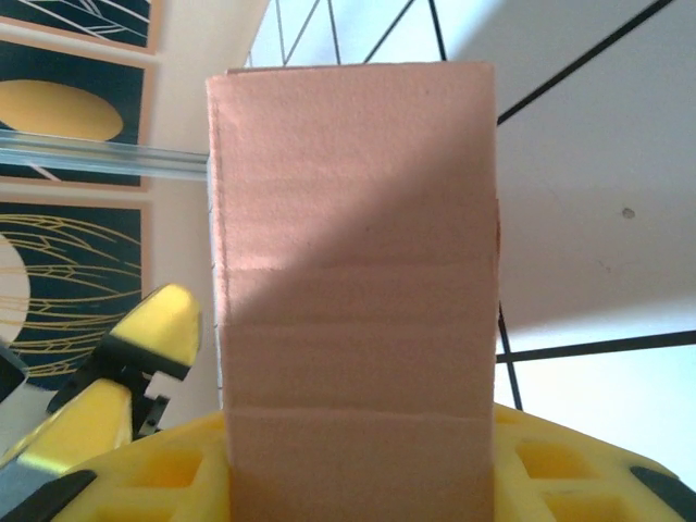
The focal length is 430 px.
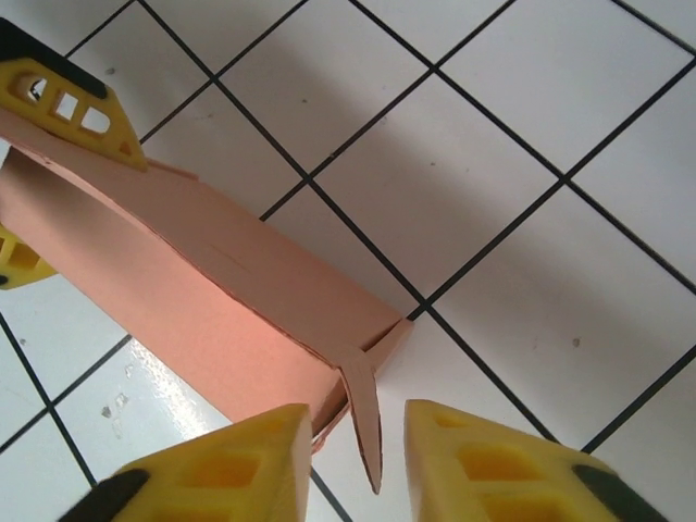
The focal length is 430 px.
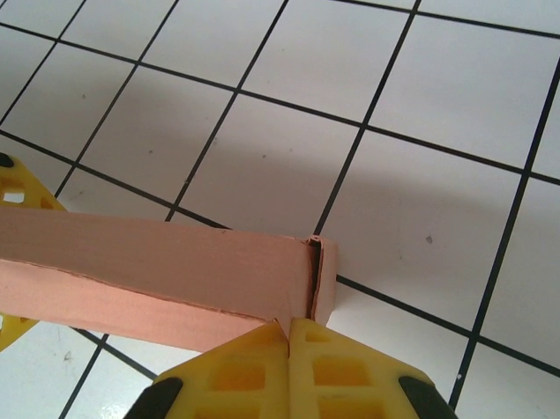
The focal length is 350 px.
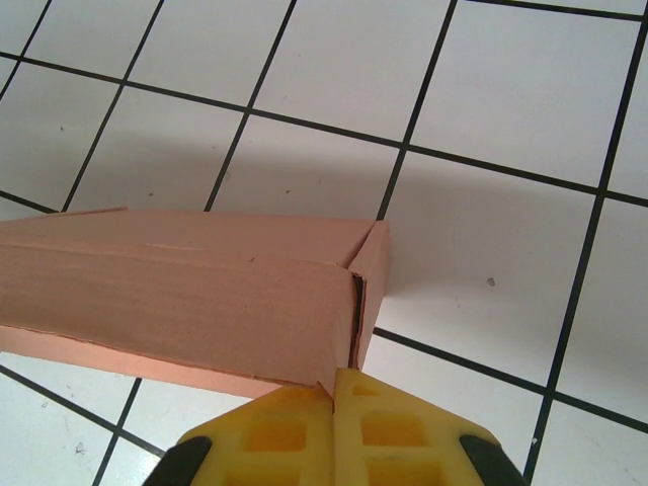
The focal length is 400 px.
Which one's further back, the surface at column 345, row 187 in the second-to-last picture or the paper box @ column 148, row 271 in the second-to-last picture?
Of the two, the surface at column 345, row 187 in the second-to-last picture and the paper box @ column 148, row 271 in the second-to-last picture, the farther is the surface at column 345, row 187 in the second-to-last picture.

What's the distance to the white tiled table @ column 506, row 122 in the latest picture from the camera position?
The estimated depth of the white tiled table @ column 506, row 122 in the latest picture from the camera is 8.4 in.

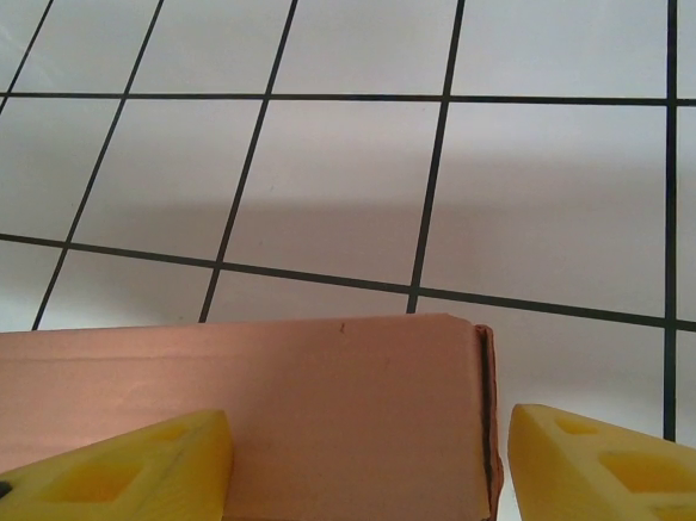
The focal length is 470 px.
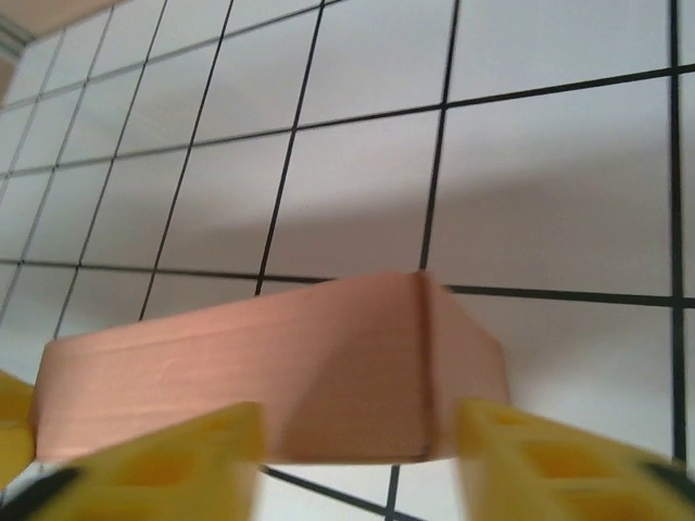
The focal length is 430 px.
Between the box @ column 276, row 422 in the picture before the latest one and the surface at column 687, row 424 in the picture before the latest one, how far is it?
The segment joining the surface at column 687, row 424 in the picture before the latest one and the box @ column 276, row 422 in the picture before the latest one has a length of 6.1 in.

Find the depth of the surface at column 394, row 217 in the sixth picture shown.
The estimated depth of the surface at column 394, row 217 in the sixth picture shown from the camera is 8.8 in.

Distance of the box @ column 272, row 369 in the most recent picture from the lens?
The box @ column 272, row 369 in the most recent picture appears at a camera distance of 4.2 in.

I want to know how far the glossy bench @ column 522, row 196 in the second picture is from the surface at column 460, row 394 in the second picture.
The surface at column 460, row 394 in the second picture lies at a distance from the glossy bench @ column 522, row 196 in the second picture of about 4.3 in.

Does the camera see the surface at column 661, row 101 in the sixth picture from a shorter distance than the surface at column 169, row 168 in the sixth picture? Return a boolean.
true

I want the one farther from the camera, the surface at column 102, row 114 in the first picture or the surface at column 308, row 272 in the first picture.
Depth comparison of the surface at column 102, row 114 in the first picture and the surface at column 308, row 272 in the first picture: the farther is the surface at column 102, row 114 in the first picture.

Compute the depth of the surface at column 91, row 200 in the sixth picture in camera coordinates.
The distance from the camera to the surface at column 91, row 200 in the sixth picture is 14.8 in.

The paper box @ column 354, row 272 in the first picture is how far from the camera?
The depth of the paper box @ column 354, row 272 in the first picture is 2.4 in.

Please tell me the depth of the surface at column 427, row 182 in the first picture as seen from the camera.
From where the picture was taken, the surface at column 427, row 182 in the first picture is about 2.3 in away.

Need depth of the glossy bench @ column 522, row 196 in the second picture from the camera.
The distance from the camera to the glossy bench @ column 522, row 196 in the second picture is 9.0 in.

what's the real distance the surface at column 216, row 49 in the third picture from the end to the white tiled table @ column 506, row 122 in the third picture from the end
The distance separating the surface at column 216, row 49 in the third picture from the end and the white tiled table @ column 506, row 122 in the third picture from the end is roughly 7.4 in.

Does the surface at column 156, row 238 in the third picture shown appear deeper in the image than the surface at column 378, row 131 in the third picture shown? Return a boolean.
false

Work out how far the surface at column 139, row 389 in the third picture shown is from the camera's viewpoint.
The camera's distance to the surface at column 139, row 389 in the third picture shown comes out to 8.2 in.

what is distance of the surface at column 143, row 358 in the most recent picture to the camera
From the lens, the surface at column 143, row 358 in the most recent picture is about 5.2 in away.

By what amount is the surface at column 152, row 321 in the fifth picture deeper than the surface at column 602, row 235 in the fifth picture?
The depth of the surface at column 152, row 321 in the fifth picture minus the depth of the surface at column 602, row 235 in the fifth picture comes out to 1.7 in.

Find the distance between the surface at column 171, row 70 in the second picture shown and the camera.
The depth of the surface at column 171, row 70 in the second picture shown is 11.3 in.

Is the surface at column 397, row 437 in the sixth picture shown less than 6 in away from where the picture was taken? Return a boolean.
true

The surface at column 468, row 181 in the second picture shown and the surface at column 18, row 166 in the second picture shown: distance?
From the surface at column 468, row 181 in the second picture shown to the surface at column 18, row 166 in the second picture shown it is 8.0 in.

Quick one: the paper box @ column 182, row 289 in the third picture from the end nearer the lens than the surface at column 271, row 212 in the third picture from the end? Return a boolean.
true

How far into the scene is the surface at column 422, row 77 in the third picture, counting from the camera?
The range from the camera to the surface at column 422, row 77 in the third picture is 9.3 in.

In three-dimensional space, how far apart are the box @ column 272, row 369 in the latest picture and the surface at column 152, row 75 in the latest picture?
The actual distance between the box @ column 272, row 369 in the latest picture and the surface at column 152, row 75 in the latest picture is close to 14.9 in.

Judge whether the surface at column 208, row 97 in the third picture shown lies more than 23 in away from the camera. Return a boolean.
false

